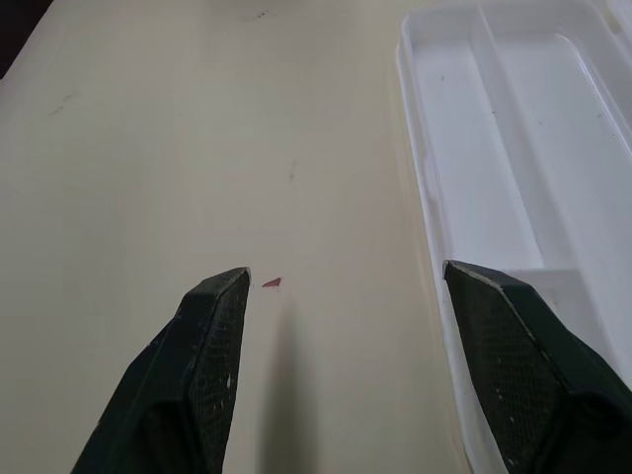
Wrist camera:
point-to-point distance the spot at pixel 408,340–the spot at pixel 617,102 (centimetres): 14.3
point-to-point distance the spot at pixel 617,216–the spot at pixel 450,155 (centimetres): 6.3
point-to-point distance the spot at pixel 442,254–the spot at pixel 182,312 (centimetres): 9.4
